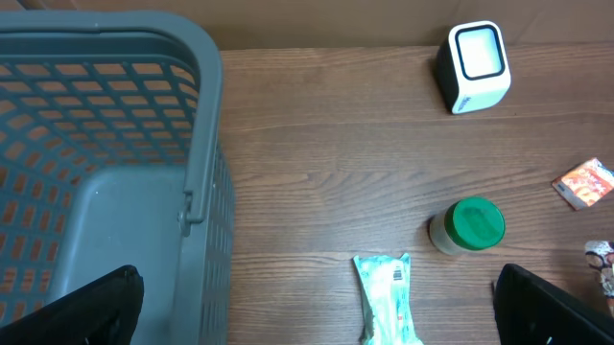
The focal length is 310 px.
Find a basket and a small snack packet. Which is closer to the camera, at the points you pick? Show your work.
Basket: pixel (118, 191), depth ≈ 48.0 cm
Small snack packet: pixel (382, 269), depth ≈ 42.6 cm
Depths: 42.6 < 48.0
Closer to the camera: small snack packet
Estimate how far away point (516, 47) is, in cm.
58.8
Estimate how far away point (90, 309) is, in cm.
7.4
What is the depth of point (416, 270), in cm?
44.8
